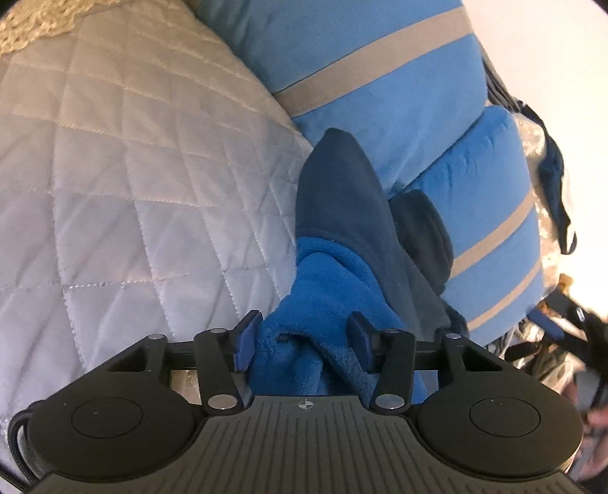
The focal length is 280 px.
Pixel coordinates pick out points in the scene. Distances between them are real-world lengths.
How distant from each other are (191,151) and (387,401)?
0.190m

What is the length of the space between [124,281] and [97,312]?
0.85 inches

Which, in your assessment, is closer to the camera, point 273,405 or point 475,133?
point 273,405

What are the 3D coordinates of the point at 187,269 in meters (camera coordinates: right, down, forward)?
(-0.064, 0.008, 0.145)

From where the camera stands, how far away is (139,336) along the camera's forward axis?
0.352ft

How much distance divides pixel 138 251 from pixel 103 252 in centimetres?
2.0

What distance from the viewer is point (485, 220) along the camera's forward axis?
457 millimetres

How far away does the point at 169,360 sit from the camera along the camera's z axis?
88 mm

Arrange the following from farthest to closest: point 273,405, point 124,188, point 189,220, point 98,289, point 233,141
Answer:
point 233,141 > point 189,220 > point 124,188 > point 98,289 > point 273,405

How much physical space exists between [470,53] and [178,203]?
1.457ft

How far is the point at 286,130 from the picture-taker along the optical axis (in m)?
0.327

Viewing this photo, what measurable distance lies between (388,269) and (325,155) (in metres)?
0.121

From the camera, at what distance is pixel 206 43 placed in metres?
0.235

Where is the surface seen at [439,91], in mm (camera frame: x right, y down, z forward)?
(186, -228, 317)

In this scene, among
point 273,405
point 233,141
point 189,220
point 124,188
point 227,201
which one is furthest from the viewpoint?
point 233,141

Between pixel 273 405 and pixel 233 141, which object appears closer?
pixel 273 405

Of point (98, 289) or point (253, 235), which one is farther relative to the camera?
point (253, 235)

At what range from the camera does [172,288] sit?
0.133 metres

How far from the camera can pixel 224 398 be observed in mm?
66

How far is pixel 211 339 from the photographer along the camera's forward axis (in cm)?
9.8

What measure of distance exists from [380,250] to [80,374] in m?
0.232

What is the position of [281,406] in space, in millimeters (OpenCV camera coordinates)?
(-6, 37, 63)

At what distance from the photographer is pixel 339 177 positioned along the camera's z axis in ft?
0.801
